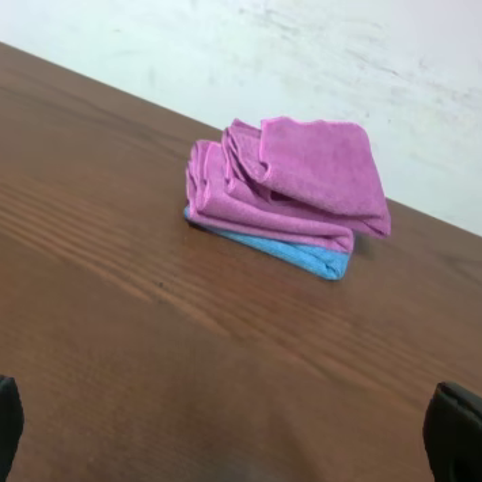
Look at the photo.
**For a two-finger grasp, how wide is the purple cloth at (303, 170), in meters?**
Looks like 0.141 meters.

